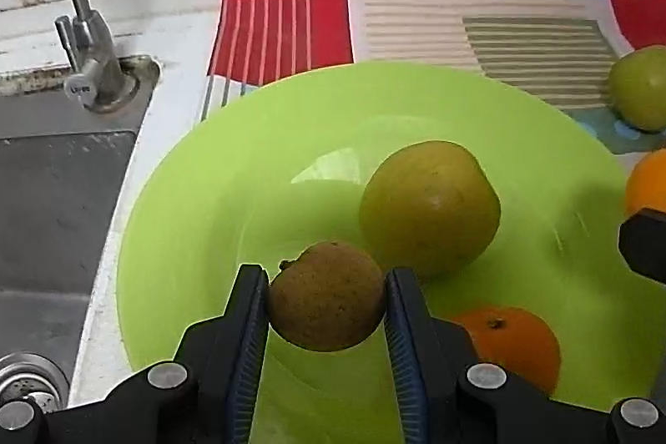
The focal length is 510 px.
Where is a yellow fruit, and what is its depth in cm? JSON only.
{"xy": [431, 209], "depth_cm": 17.0}
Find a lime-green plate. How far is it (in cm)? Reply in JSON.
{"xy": [269, 179], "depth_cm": 23.3}
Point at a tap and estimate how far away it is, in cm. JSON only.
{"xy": [97, 82], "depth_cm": 28.6}
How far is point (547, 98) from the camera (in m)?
0.281
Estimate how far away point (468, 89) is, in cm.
25.8
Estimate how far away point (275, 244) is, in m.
0.210
